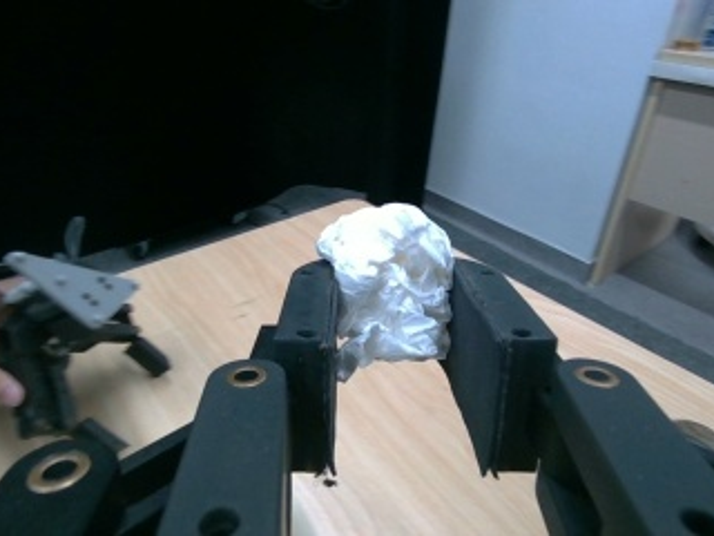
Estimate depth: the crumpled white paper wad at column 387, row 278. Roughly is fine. 0.10 meters.
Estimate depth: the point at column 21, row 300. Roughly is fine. 0.33 meters.
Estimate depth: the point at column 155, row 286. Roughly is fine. 0.58 meters.
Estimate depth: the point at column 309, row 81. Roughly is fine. 1.65 meters.
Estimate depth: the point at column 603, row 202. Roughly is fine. 1.50 meters.
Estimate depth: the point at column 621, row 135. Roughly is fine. 1.39 meters.
